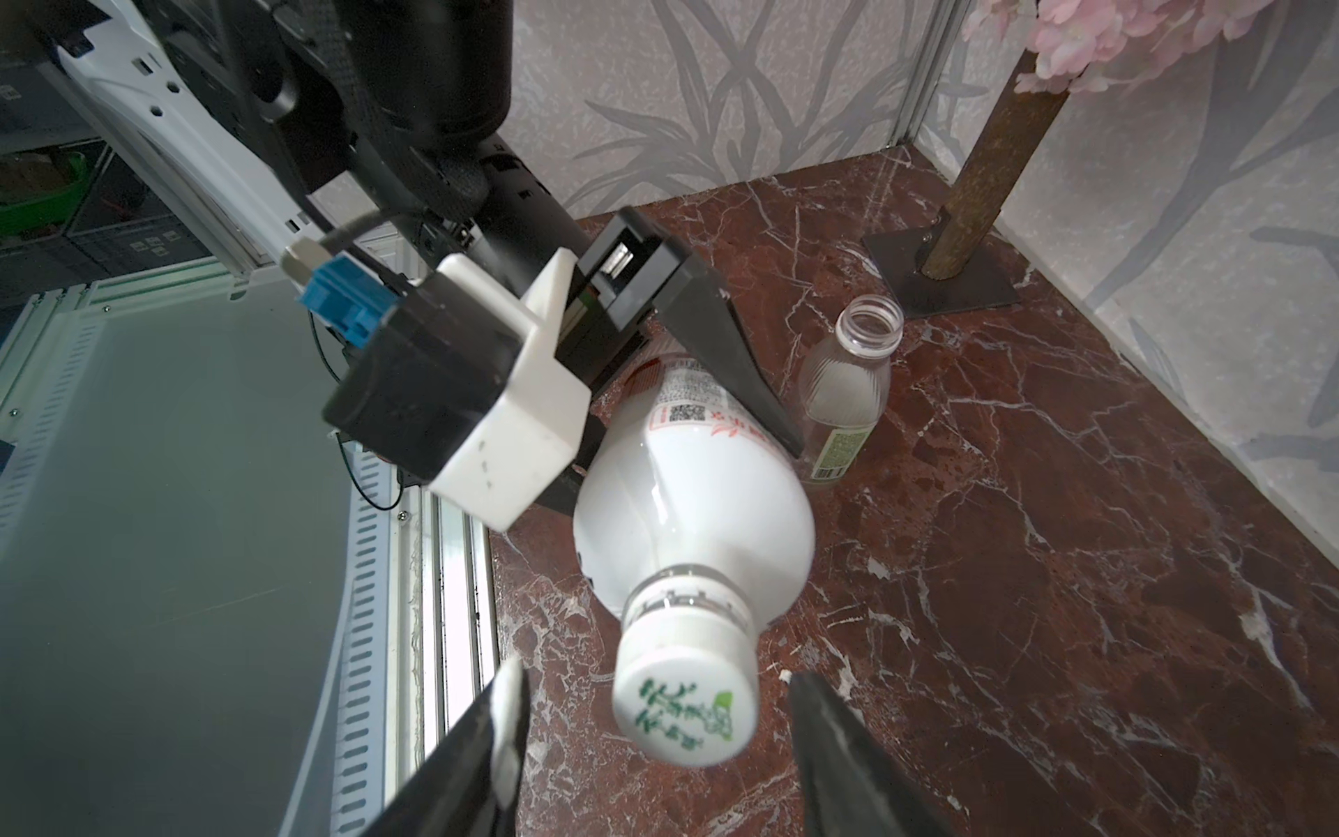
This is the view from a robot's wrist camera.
Suppose an object were set at the exact midpoint of the marble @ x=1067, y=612 and the plain white bottle cap @ x=685, y=669. Would it show up right of the marble in the image?
Options: yes | no
no
Scanning the image from right to left, is the marble passed before the plain white bottle cap @ x=685, y=669?
Options: no | yes
yes
